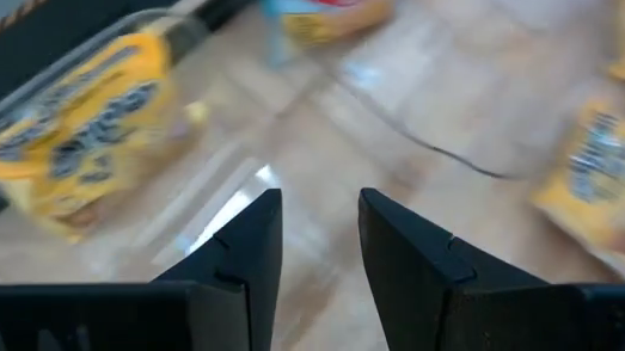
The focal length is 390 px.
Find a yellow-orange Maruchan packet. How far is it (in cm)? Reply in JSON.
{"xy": [106, 125], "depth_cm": 21.7}
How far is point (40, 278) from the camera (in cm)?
27.3
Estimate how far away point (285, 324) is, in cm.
28.2
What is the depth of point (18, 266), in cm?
27.4
